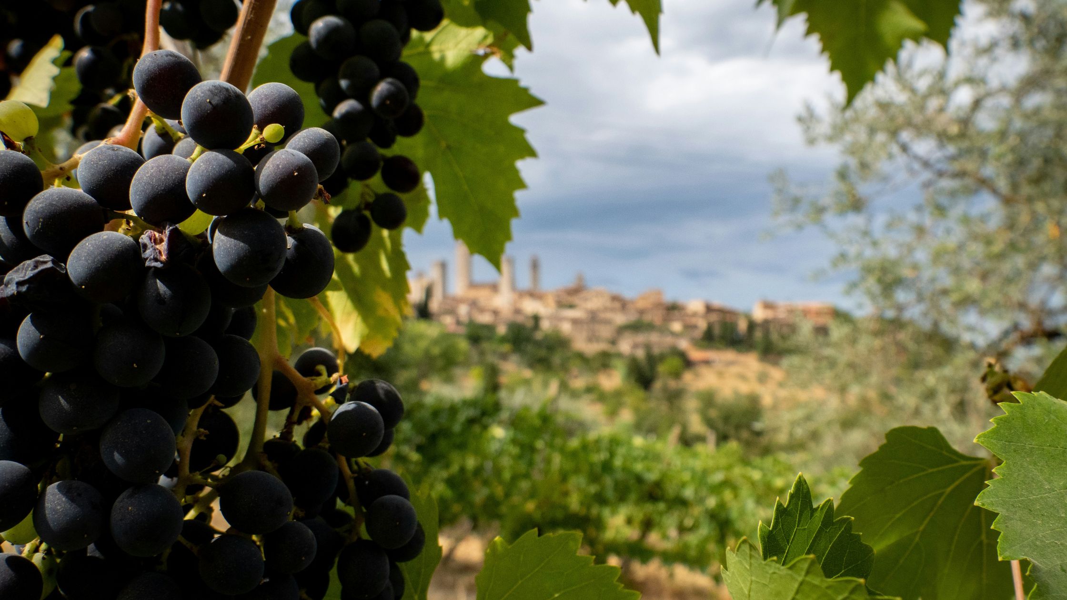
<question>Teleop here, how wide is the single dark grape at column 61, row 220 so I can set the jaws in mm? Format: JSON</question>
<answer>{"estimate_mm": 14}</answer>
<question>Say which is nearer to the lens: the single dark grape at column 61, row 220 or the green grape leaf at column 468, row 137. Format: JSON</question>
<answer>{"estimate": "single dark grape"}</answer>
